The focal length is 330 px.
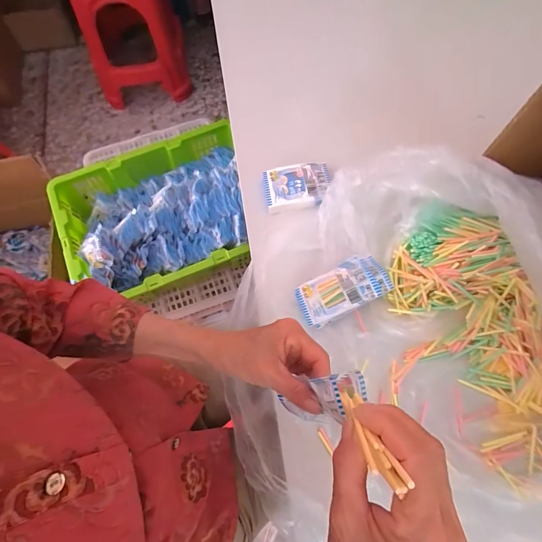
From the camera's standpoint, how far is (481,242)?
1.524 feet

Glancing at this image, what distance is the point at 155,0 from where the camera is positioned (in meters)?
1.190

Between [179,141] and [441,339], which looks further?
[179,141]

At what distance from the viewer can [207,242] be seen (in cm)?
73.6

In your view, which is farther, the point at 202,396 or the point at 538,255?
the point at 202,396

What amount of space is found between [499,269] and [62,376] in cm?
51.6

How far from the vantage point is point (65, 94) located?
1526mm

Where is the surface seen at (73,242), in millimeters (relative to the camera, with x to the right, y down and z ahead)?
(-451, -62, 734)

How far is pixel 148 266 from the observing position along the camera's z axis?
2.342 ft

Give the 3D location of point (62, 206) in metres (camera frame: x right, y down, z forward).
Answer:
(-0.489, -0.146, 0.758)

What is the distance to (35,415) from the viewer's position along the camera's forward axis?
234 millimetres

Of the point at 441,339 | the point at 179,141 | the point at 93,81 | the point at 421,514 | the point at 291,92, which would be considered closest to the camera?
the point at 421,514

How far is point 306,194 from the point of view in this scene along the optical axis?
0.531 meters

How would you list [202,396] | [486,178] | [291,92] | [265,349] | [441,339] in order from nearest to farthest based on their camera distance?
[265,349] → [486,178] → [441,339] → [202,396] → [291,92]

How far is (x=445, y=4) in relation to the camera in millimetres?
949

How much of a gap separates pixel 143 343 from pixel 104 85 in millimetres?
1417

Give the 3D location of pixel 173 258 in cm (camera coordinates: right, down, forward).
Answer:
(-21.5, -2.5, 70.8)

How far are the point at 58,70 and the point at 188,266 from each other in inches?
56.95

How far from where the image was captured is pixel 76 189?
0.808 meters

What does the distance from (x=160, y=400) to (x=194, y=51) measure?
1578mm

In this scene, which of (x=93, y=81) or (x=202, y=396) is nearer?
(x=202, y=396)

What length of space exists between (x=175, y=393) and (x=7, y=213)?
0.907 m

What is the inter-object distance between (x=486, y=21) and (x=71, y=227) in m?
1.171
